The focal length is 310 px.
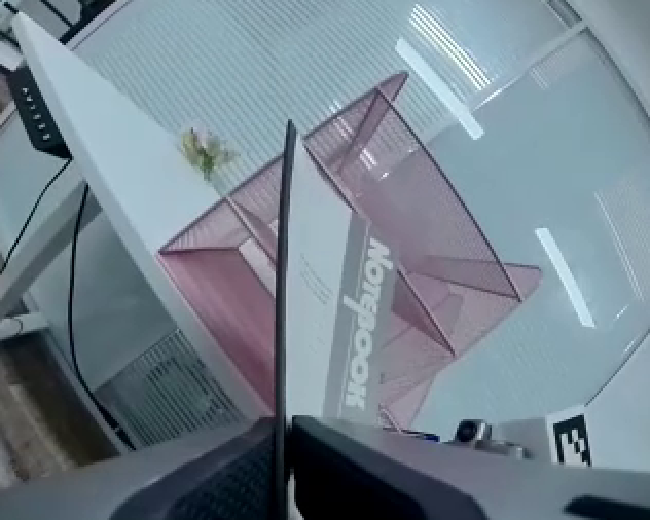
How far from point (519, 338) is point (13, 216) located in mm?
1769

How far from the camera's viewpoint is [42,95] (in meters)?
0.223

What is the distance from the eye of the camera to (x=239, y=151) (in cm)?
84.0

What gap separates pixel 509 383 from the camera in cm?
90.4

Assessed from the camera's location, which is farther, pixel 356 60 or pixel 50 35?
pixel 356 60

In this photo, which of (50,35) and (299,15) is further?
(299,15)

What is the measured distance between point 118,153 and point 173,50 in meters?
0.797

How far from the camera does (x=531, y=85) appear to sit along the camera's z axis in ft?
2.924

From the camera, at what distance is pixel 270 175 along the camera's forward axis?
247mm

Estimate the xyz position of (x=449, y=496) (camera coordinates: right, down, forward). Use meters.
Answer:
(0.031, 0.056, 0.063)

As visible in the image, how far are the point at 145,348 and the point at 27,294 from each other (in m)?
0.505

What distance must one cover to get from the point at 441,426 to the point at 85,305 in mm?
1191

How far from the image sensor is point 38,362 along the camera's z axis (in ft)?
2.402

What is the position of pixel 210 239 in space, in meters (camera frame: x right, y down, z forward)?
(-0.126, -0.023, 0.328)

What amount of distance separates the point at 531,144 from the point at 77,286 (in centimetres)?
153.8

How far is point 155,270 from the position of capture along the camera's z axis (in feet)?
0.766

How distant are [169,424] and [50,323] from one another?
54.3cm

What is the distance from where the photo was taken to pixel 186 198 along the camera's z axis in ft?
1.538

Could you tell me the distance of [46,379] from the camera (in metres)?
0.730

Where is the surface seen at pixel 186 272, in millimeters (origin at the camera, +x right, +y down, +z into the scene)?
(-128, 12, 270)
